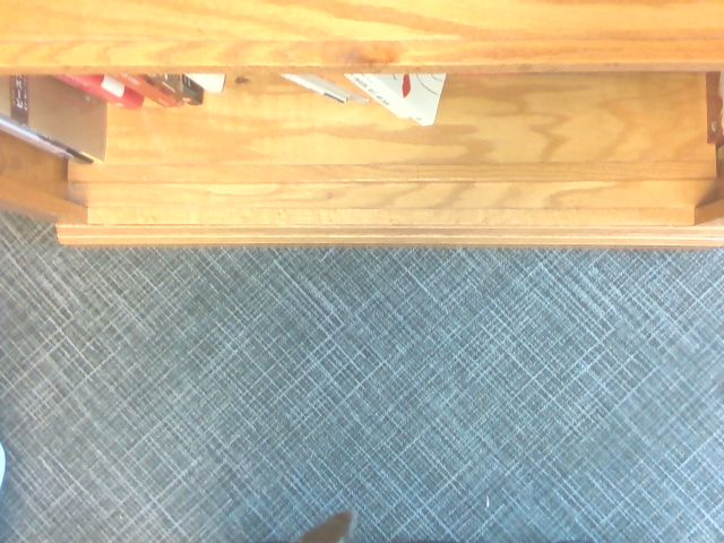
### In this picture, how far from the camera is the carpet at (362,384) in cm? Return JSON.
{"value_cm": 88.2}

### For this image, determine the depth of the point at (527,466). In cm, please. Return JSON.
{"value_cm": 86.8}

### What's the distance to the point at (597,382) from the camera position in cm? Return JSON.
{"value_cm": 87.1}

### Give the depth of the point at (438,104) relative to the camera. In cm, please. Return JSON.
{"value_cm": 78.6}

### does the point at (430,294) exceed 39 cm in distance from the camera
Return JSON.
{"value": true}

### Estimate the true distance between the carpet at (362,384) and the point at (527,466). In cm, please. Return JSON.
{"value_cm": 23.1}

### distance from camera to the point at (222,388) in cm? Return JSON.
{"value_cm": 89.0}

